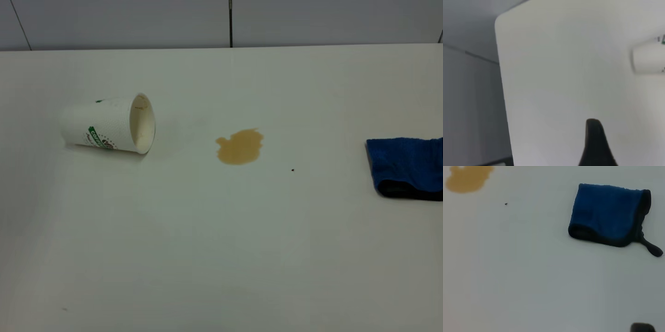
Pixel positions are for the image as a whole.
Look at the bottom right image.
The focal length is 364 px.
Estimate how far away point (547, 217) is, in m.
0.57
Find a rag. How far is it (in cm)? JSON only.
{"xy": [610, 216], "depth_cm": 55.7}
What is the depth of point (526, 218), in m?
0.57
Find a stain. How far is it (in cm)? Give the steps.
Pixel: (468, 175)
Edges: (445, 182), (492, 172)
Size in the image = √((492 - 445)² + (182 - 172)²) = 48 px
Actual size ≈ 7.8 cm
Distance from the camera = focal length × actual size / size in the image = 364 × 7.8 / 48 = 59.1 cm
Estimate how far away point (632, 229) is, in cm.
54.0
